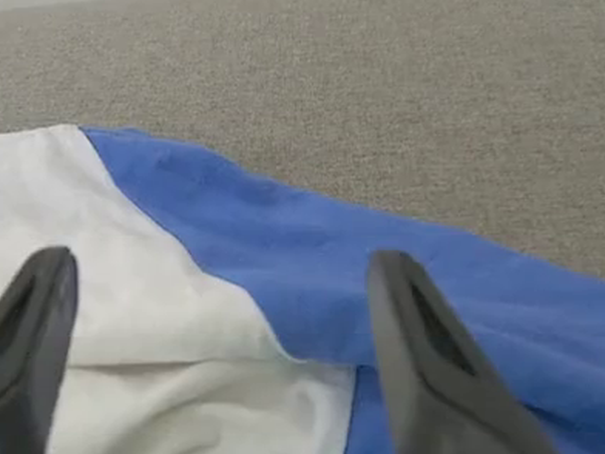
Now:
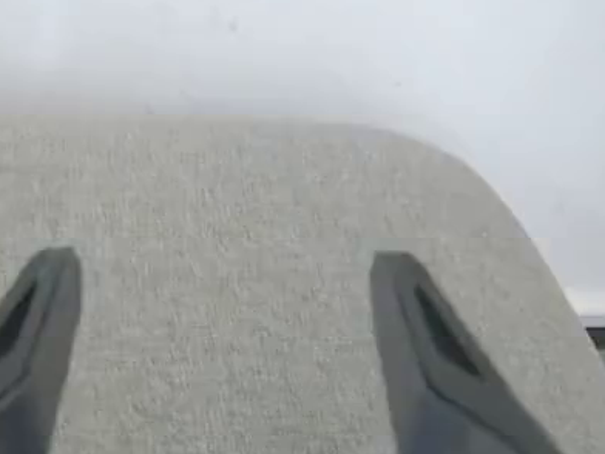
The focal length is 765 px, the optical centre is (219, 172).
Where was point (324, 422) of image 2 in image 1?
out of view
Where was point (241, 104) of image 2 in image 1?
out of view
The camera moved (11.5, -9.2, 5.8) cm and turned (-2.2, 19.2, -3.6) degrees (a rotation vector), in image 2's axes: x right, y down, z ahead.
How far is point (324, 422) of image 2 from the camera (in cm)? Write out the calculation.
Match in image 1: out of view, so can't triangulate
Estimated depth ~ 27.1 cm
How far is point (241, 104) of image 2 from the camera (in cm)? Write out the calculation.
Match in image 1: out of view, so can't triangulate
Estimated depth ~ 48.5 cm
